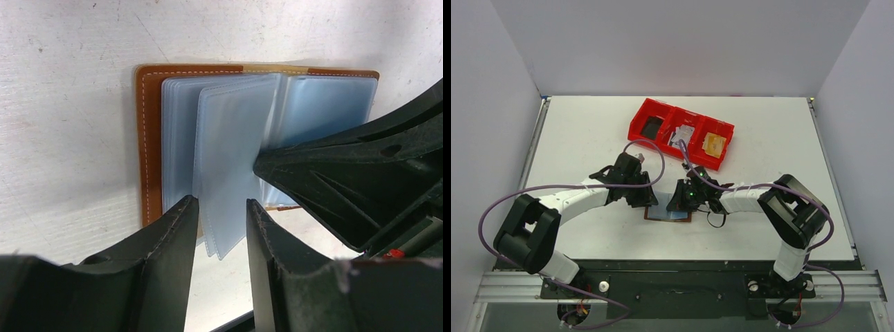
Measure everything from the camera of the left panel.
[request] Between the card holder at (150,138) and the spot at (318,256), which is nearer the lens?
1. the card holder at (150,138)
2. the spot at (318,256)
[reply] 2.
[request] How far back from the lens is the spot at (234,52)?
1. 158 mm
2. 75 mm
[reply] 1.
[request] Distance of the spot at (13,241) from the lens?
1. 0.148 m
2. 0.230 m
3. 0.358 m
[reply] 1.
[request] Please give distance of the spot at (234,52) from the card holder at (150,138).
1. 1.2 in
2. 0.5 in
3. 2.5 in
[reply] 3.
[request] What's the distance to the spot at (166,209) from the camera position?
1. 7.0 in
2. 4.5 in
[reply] 1.
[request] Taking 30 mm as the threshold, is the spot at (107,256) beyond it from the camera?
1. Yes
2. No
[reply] 1.
